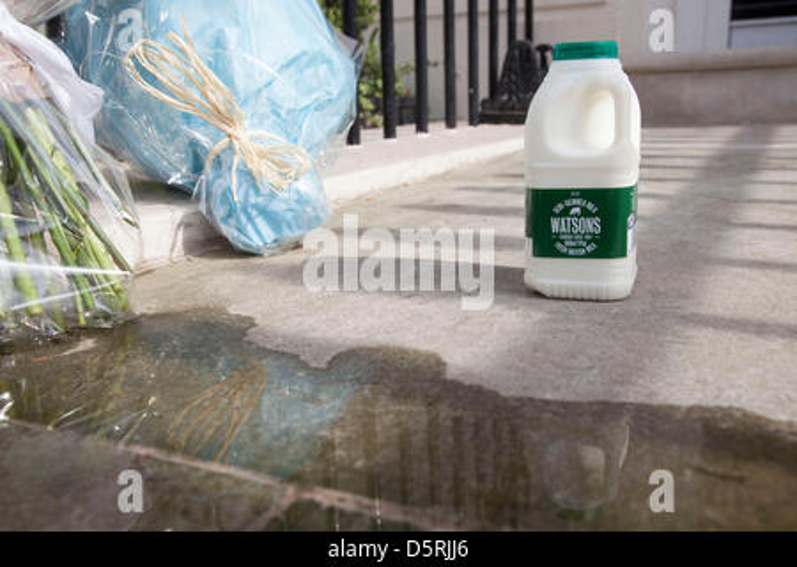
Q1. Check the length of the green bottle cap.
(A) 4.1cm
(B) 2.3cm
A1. (A)

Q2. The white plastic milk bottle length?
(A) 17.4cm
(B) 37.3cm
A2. (A)

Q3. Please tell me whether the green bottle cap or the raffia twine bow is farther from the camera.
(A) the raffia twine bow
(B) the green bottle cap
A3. (A)

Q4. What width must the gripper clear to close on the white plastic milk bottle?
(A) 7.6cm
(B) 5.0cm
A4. (A)

